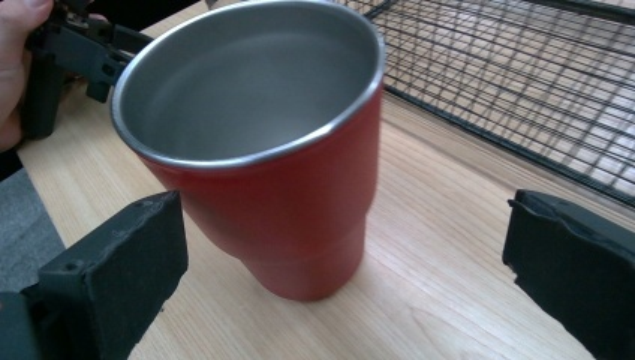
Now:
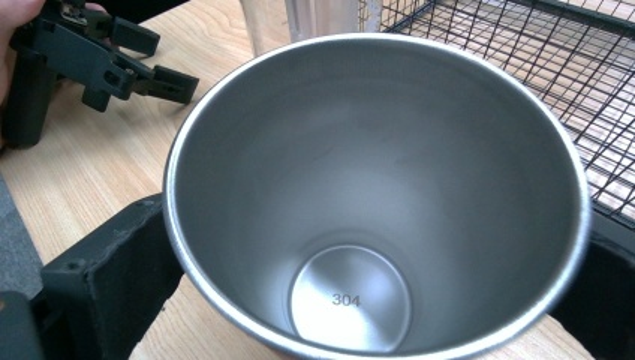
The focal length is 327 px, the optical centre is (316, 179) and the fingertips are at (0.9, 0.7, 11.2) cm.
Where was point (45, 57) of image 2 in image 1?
[54, 55]
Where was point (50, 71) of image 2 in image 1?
[58, 68]
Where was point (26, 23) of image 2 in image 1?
[37, 27]
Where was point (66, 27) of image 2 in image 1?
[70, 29]
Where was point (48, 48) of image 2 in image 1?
[56, 48]
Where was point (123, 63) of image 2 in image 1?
[118, 57]
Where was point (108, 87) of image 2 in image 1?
[106, 78]
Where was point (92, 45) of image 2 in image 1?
[91, 43]
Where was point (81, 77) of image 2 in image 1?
[84, 72]
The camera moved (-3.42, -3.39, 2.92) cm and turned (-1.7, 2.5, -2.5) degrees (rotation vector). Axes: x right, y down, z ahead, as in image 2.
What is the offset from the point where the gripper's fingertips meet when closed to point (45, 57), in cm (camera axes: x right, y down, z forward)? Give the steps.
In image 1: (54, 55)
Lens distortion: small
Corrected for the turn = (54, 55) rotated by (1.7, -2.5, 2.5) degrees = (32, 27)
Parallax in y = 27 − 57 = -30 px
Pixels from centre = 27 − 179 = -152 px
Depth = (focal length × move down − pixels from centre × move ahead) / parallax = (327 × (-3.39) − (-152) × 2.92) / (-30) = (-1108.53 − (-443.84)) / (-30) = -664.69 / (-30) = 22.2 cm
Right of the camera ≈ -18.6 cm
Down from the camera ≈ -8.4 cm
From the fingertips = (right, down, depth) − fingertips = (-18.6, -8.4, 22.2) − (0.9, 0.7, 11.2) = (-19.5, -9.1, 11.0) cm
Between the fingers? no
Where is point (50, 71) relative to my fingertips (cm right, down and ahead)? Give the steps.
In image 1: (58, 68)
Lens distortion: small
Corrected for the turn = (58, 68) rotated by (1.7, -2.5, 2.5) degrees = (36, 41)
Parallax in y = 41 − 71 = -30 px
Pixels from centre = 41 − 179 = -138 px
Depth = (focal length × move down − pixels from centre × move ahead) / parallax = (327 × (-3.39) − (-138) × 2.92) / (-30) = (-1108.53 − (-402.96)) / (-30) = -705.57 / (-30) = 23.5 cm
Right of the camera ≈ -19.4 cm
Down from the camera ≈ -7.9 cm
From the fingertips = (right, down, depth) − fingertips = (-19.4, -7.9, 23.5) − (0.9, 0.7, 11.2) = (-20.3, -8.6, 12.3) cm
Between the fingers? no
